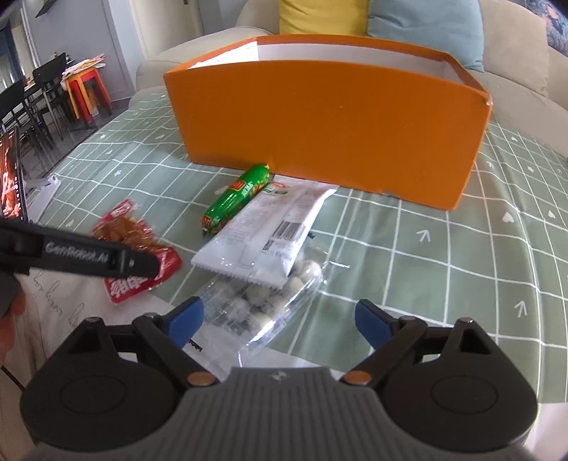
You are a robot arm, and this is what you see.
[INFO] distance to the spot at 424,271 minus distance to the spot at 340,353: 2.9 cm
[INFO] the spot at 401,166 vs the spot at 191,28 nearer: the spot at 401,166
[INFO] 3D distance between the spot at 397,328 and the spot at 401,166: 15.6 cm
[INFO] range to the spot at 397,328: 8.9 cm
